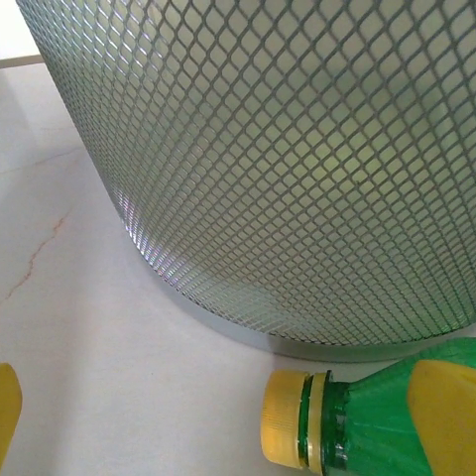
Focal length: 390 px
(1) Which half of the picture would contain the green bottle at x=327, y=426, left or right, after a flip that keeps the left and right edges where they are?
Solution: right
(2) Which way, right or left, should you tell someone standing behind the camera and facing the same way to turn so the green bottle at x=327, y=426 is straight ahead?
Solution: right
